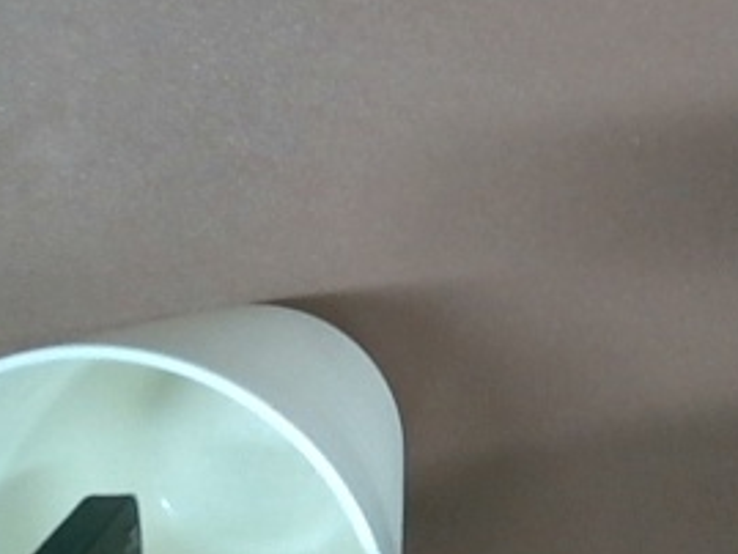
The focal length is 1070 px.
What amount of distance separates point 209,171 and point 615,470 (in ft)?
0.338

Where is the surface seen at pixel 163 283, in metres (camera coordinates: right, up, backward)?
(-0.041, -0.001, -0.228)

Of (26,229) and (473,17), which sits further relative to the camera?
(26,229)

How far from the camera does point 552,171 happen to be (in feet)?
0.692

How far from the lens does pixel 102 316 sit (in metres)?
0.232

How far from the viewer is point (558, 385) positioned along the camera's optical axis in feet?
0.713

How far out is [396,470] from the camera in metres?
0.194

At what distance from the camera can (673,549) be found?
219mm

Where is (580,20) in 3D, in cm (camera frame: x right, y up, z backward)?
(4.2, 5.1, -20.5)

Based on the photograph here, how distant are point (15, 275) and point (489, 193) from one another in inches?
3.94

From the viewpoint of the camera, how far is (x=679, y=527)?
0.714ft

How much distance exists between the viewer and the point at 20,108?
22.8cm

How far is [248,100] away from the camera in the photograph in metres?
0.219

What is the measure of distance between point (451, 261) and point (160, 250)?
6.0cm

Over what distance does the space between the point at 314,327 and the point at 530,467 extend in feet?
0.175

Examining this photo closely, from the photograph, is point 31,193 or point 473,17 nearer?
point 473,17

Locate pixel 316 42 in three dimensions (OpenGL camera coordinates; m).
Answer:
(-0.010, 0.047, -0.215)

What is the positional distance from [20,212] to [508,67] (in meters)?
0.105

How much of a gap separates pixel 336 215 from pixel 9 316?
7.2 cm

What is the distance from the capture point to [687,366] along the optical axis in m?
0.212
